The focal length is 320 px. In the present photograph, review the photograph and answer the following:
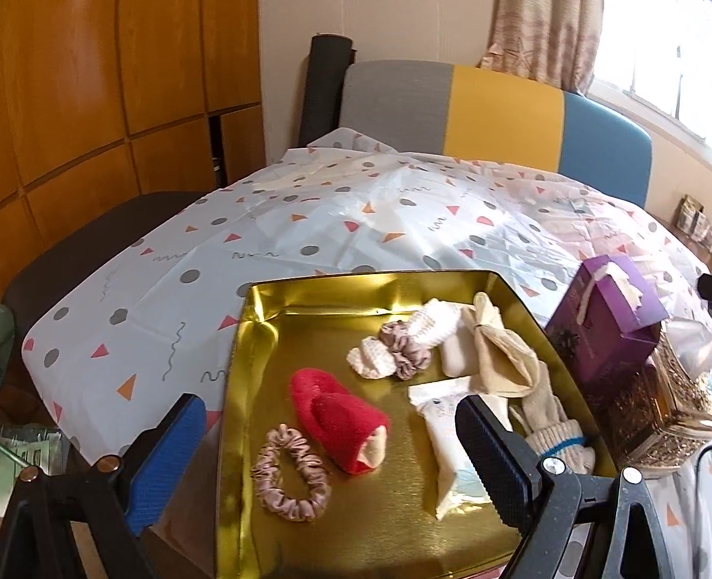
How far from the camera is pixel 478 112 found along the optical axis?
852 mm

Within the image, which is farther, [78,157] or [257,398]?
[78,157]

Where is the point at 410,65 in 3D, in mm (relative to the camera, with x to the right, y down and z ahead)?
(203, -767, 892)

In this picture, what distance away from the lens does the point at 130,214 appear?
62.8 cm

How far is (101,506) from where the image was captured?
41 millimetres

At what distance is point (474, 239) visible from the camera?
0.52 m

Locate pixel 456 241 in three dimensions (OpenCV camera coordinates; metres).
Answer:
(0.163, -0.078, 0.499)

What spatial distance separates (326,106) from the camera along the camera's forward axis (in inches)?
42.04

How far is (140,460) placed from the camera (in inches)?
2.38

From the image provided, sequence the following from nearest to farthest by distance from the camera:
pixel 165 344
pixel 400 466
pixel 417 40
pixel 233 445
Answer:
pixel 233 445, pixel 400 466, pixel 165 344, pixel 417 40

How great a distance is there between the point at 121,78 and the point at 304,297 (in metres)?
0.94

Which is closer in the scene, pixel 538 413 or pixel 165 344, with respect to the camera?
pixel 538 413

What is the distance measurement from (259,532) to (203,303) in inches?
11.04

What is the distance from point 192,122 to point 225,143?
0.20 meters

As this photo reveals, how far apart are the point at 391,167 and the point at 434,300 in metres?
0.49

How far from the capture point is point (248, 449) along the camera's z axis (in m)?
0.22

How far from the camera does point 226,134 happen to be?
1.14 metres

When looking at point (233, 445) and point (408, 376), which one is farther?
point (408, 376)

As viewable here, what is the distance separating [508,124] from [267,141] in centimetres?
112.8

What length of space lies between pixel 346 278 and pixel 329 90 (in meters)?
1.03

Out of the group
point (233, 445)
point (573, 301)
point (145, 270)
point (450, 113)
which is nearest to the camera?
point (233, 445)

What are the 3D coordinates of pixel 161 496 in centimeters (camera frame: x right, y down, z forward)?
(-5.3, 5.7, 6.3)

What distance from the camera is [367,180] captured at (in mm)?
625
